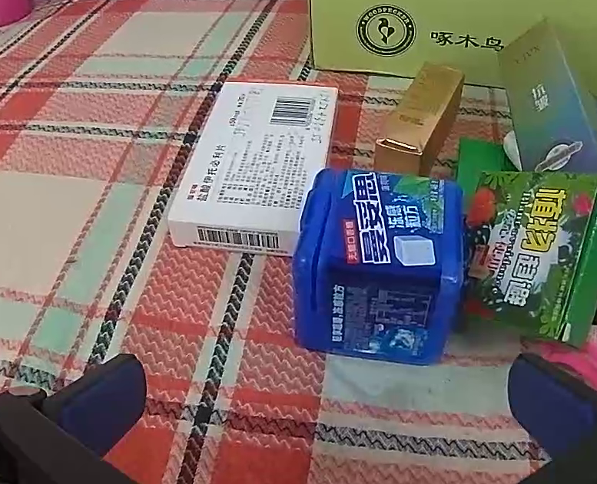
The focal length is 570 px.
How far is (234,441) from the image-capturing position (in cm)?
19.5

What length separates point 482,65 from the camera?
334 mm

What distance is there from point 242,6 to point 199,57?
94 mm

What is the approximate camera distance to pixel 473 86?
0.346 meters

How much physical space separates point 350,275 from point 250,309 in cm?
6.7

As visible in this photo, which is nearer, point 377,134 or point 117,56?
point 377,134

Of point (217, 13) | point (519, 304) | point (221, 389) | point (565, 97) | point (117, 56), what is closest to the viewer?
point (519, 304)

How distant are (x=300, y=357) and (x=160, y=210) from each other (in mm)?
109

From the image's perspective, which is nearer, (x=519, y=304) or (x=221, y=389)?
(x=519, y=304)

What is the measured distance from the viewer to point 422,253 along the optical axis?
0.610 feet

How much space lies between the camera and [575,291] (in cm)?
17.4

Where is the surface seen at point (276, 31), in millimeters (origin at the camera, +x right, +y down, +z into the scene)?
(-17, -155, 403)

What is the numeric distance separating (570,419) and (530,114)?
19.8 centimetres

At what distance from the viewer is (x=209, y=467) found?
0.187m

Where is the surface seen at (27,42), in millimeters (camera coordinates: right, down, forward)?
(-228, -163, 417)

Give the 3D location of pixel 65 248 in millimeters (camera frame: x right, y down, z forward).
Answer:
(-113, 4, 260)

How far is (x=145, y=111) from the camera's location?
33.6cm

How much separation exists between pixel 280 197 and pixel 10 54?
0.299 m

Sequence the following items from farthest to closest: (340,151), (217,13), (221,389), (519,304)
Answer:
(217,13)
(340,151)
(221,389)
(519,304)

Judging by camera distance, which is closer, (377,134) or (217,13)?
(377,134)

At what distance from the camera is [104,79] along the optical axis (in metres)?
0.363

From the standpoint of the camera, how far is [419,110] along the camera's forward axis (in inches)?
11.00

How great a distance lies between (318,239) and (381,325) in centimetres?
3.9
